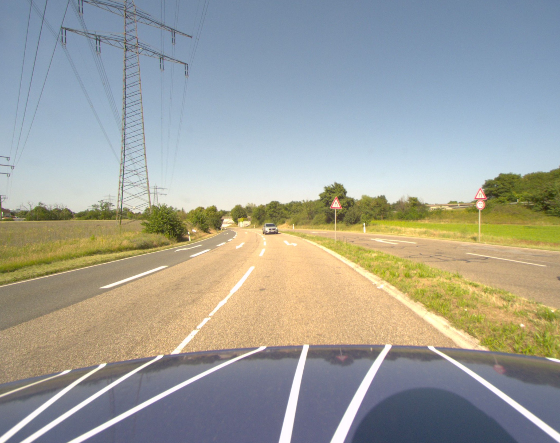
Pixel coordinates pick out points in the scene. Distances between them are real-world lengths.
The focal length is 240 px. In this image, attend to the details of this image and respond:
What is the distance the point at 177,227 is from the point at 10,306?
22829 mm

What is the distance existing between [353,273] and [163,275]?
21.2 ft

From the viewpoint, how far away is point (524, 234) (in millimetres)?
19920

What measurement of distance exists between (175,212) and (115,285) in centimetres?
2194

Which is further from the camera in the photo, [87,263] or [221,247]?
[221,247]

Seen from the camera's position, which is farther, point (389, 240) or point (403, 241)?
point (389, 240)

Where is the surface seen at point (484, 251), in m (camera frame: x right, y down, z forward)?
(9.47, 1.38, 10.22)

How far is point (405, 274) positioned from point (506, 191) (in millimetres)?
95889

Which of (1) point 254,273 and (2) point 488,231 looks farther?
(2) point 488,231

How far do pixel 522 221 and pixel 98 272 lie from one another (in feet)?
177

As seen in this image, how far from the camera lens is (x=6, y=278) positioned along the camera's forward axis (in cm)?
958

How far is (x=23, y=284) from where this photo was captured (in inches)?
343

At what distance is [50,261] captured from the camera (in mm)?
12042

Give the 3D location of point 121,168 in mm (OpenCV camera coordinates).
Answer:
(-33157, -11247, 56018)

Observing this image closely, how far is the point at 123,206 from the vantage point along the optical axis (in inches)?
2391

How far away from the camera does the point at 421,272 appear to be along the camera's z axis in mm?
6088

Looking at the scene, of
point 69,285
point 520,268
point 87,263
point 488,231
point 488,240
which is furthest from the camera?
point 488,231

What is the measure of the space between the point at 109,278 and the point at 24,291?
186 cm

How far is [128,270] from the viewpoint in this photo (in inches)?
401

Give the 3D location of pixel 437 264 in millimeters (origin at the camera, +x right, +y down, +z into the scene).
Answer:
(5563, 1504, 7975)

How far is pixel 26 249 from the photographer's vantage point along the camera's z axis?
1703 centimetres

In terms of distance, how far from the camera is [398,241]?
16720mm

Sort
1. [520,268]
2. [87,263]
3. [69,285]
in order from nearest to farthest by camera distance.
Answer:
[520,268], [69,285], [87,263]
